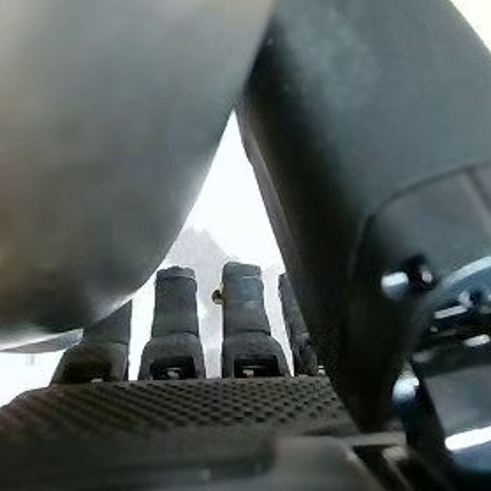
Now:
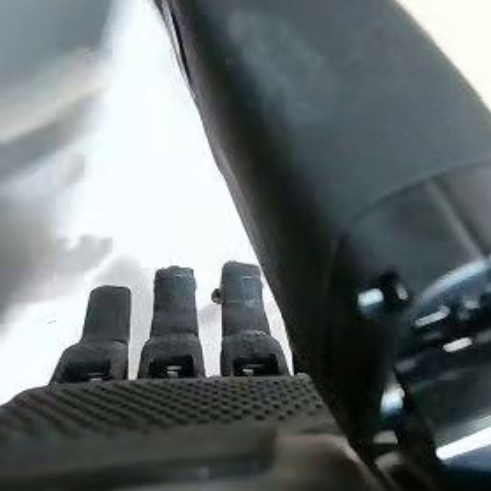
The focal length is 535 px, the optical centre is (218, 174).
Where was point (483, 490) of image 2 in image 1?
on the gripper
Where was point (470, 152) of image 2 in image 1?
on the gripper
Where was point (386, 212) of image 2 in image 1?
on the gripper
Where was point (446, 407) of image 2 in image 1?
on the gripper
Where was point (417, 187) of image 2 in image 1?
on the gripper
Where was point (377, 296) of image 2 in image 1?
on the gripper
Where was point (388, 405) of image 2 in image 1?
on the gripper
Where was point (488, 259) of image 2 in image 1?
on the gripper
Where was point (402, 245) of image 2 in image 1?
on the gripper
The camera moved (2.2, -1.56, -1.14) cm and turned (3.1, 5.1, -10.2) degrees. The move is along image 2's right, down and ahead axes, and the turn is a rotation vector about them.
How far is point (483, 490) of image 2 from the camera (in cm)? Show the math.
Same point in image 1: it moves with the camera, so can't triangulate
Depth by eye ≈ 4.4 cm
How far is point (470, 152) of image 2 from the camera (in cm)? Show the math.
Same point in image 1: it moves with the camera, so can't triangulate
Depth by eye ≈ 4.7 cm
